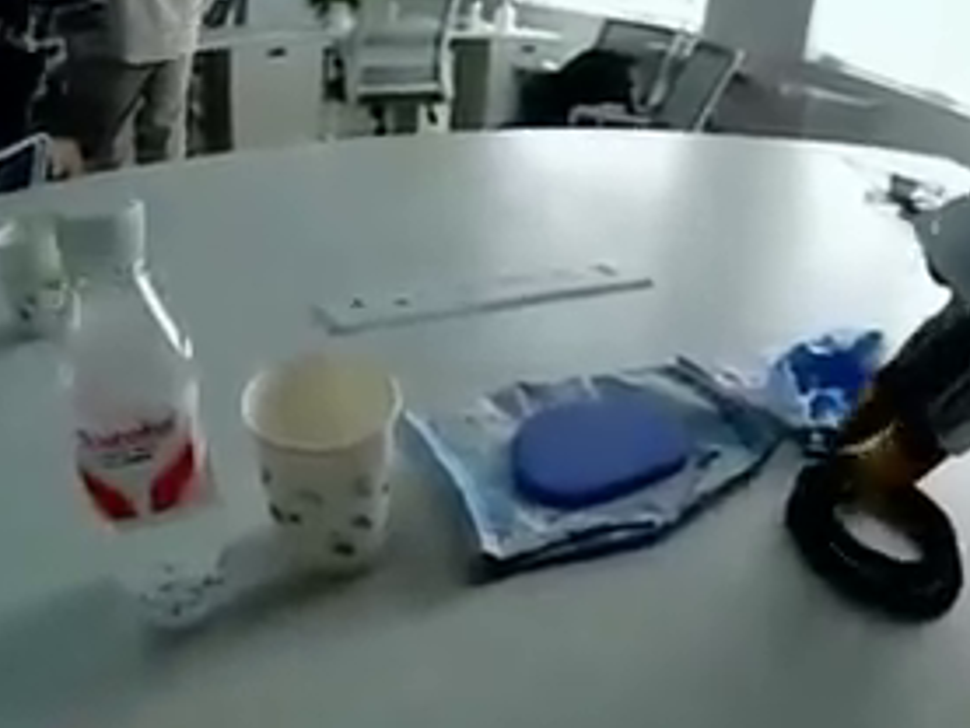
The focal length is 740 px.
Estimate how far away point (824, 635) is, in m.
0.325
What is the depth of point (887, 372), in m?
0.391
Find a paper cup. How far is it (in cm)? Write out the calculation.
Position in the image: (320, 414)
Edge pixels: (322, 355), (322, 568)
Apparent size = 568 - 355 = 213 px
Actual size ~ 9.6 cm
Distance = focal length * actual size / apparent size = 740 * 9.6 / 213 = 33.4 cm
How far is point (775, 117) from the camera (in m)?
2.282
